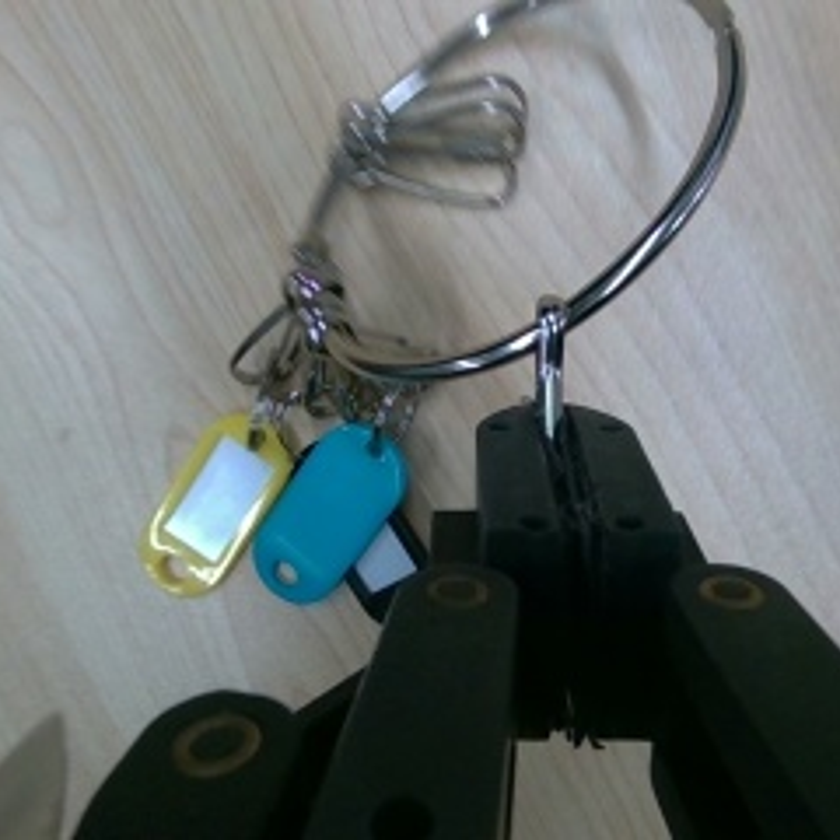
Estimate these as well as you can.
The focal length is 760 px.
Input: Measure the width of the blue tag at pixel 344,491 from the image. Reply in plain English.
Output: The width across the blue tag at pixel 344,491 works out to 21 millimetres.
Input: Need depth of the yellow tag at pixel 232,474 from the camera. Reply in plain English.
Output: The camera sees the yellow tag at pixel 232,474 at a depth of 169 millimetres.
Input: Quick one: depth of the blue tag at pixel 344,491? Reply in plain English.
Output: The image puts the blue tag at pixel 344,491 at a depth of 157 millimetres.
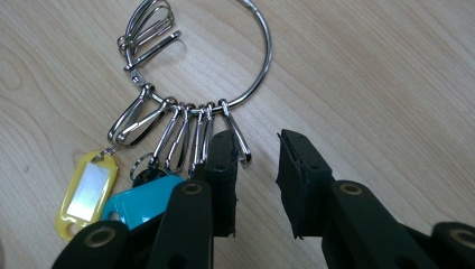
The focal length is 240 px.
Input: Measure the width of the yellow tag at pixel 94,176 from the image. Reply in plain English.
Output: The width across the yellow tag at pixel 94,176 works out to 21 millimetres.
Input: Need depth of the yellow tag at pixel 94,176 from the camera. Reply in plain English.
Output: The camera sees the yellow tag at pixel 94,176 at a depth of 127 millimetres.
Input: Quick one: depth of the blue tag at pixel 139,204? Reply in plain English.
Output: The image puts the blue tag at pixel 139,204 at a depth of 120 millimetres.
